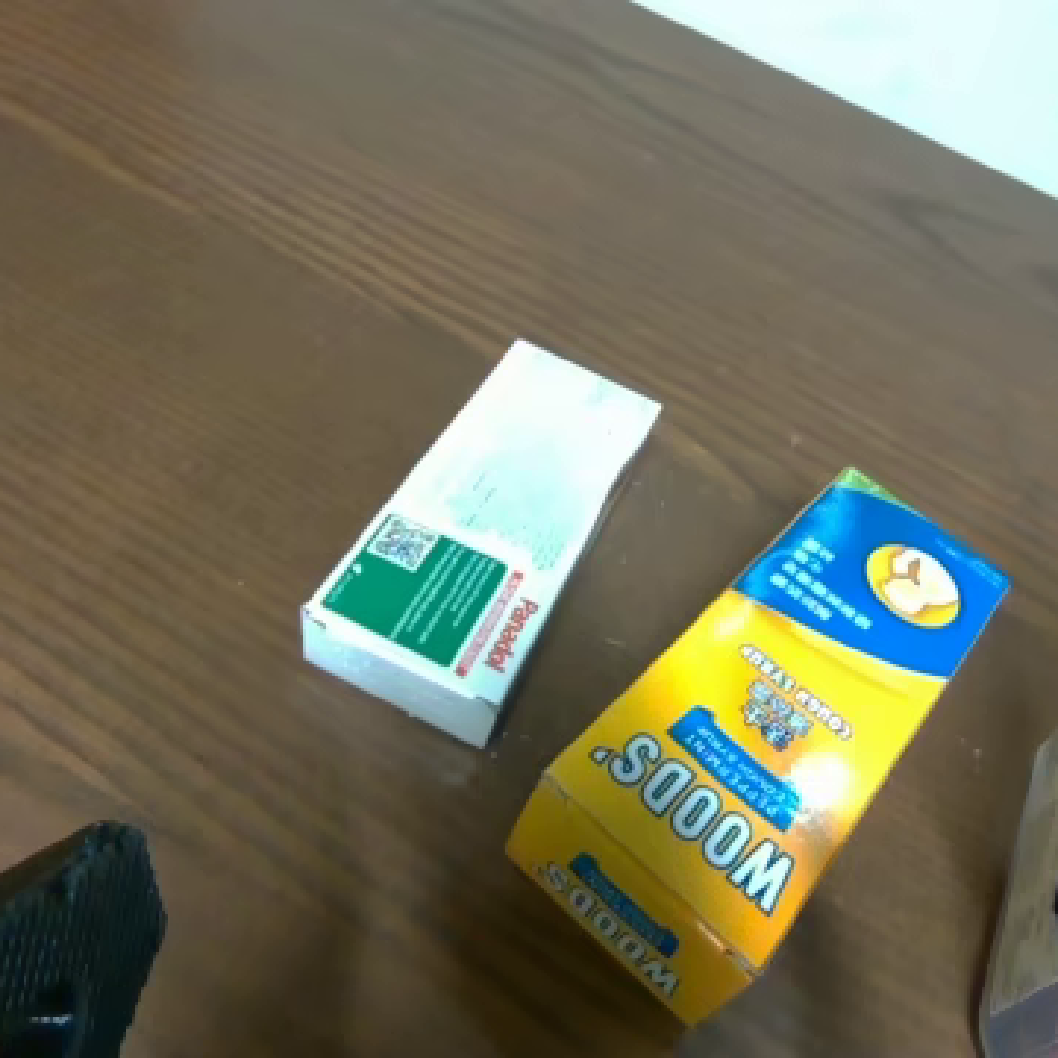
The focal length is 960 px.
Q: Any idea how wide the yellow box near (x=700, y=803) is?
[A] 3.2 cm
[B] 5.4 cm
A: B
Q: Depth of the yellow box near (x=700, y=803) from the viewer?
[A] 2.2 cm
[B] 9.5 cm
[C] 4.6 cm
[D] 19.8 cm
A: D
